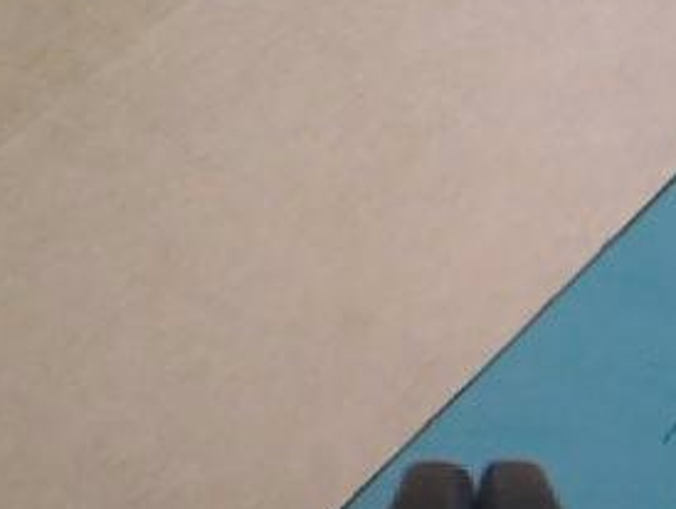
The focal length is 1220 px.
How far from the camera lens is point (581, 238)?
0.779 feet

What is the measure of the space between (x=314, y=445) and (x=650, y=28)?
0.11m

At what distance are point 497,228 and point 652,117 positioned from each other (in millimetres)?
41

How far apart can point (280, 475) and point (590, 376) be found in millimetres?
60

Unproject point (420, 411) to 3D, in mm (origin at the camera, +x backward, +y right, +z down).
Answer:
(-227, 15, 29)

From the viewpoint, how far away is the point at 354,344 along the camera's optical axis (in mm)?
231

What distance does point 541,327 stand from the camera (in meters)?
0.23

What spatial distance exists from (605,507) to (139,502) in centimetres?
8.3

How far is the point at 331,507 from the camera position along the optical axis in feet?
0.73

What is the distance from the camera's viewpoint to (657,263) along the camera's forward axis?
23.4 centimetres

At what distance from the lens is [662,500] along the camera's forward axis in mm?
217

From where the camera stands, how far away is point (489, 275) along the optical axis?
0.771ft

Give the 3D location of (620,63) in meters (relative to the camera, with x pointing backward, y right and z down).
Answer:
(-0.248, 0.059, -0.040)

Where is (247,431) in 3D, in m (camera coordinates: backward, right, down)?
(-0.225, -0.016, 0.032)

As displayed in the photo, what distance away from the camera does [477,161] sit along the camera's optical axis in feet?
0.79

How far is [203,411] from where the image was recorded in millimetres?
227
